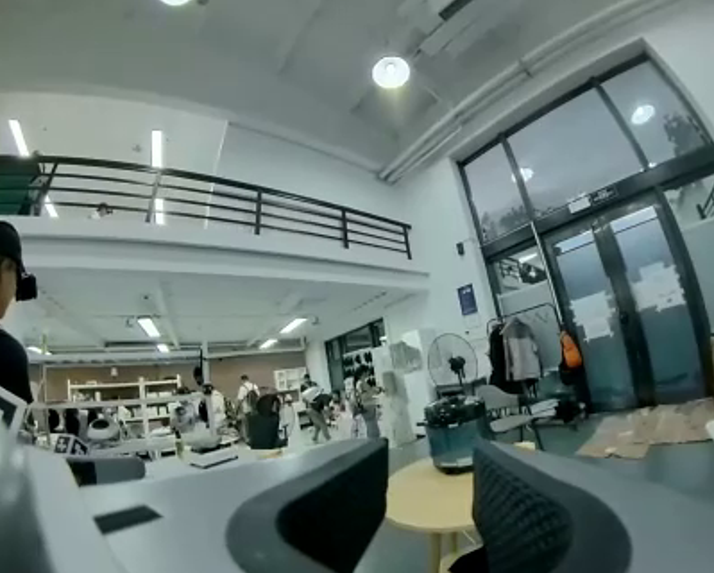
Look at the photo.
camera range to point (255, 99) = 3.86 m
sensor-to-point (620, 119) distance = 2.22 m
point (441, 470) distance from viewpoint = 0.83 m
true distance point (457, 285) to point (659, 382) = 3.11 m
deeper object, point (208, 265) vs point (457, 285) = point (457, 285)
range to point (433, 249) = 4.51 m
